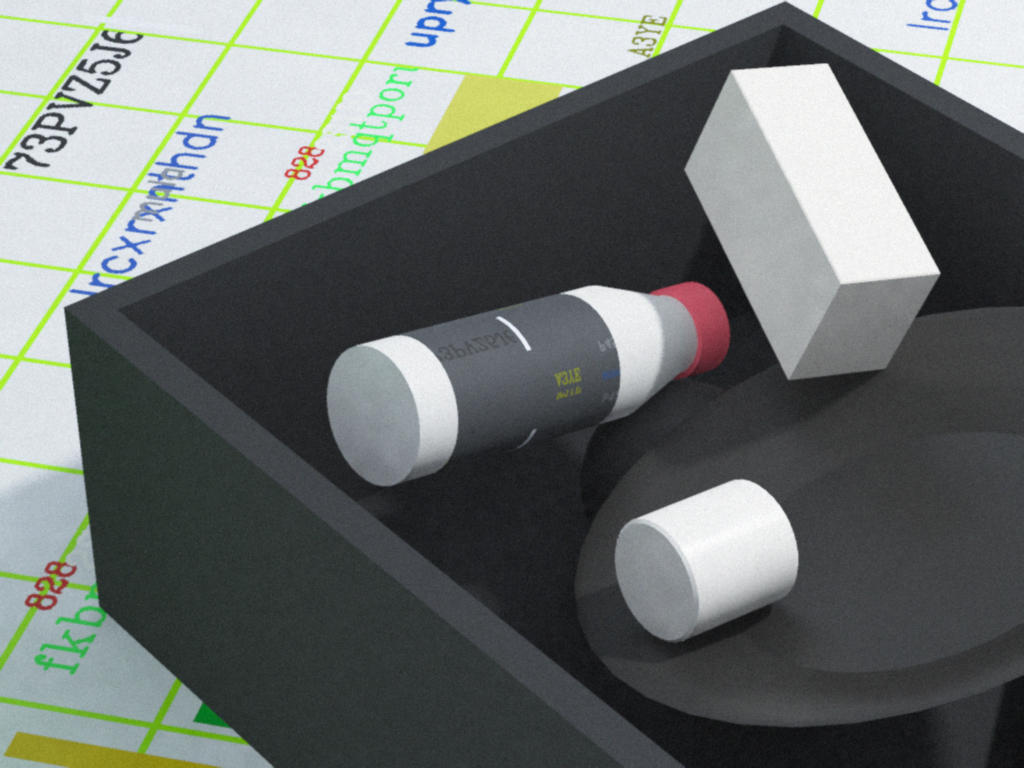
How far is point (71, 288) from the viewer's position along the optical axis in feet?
3.985

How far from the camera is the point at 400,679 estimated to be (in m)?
0.903

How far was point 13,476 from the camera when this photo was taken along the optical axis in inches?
44.12

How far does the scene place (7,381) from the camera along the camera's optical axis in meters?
1.167

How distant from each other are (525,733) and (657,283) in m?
0.324

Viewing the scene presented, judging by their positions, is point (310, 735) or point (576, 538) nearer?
point (310, 735)

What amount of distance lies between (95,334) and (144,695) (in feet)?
0.405

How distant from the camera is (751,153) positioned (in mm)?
1014

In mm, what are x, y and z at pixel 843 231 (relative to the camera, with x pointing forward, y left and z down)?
(987, -102, -47)

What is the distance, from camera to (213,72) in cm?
134.4

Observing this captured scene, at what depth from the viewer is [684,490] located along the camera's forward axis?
1.005 metres

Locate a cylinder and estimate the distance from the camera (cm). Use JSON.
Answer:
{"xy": [706, 560], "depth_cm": 92.2}

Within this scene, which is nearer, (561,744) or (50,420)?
(561,744)

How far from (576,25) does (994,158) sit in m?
0.343

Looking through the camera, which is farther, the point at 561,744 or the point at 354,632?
the point at 354,632

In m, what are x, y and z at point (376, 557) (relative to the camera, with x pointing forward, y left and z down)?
(0.890, 0.037, 0.048)

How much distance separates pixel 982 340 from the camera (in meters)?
1.014

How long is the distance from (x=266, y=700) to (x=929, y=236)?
29.2 centimetres
